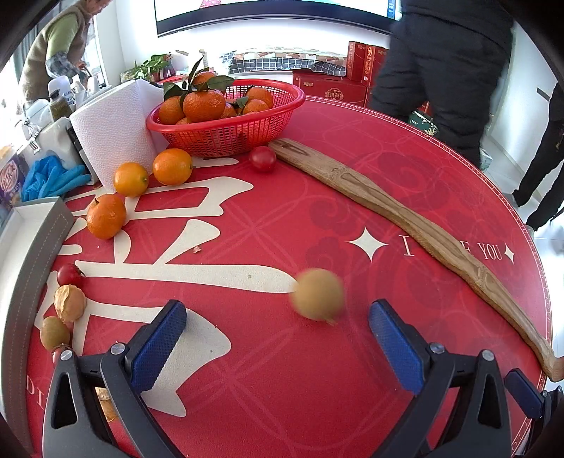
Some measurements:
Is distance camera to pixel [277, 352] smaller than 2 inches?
no
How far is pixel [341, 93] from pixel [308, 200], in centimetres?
roughly 125.4 centimetres
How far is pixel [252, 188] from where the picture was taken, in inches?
roughly 6.8 inches
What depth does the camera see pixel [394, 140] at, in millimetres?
roughly 238 millimetres
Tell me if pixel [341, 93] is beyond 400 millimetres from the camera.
yes
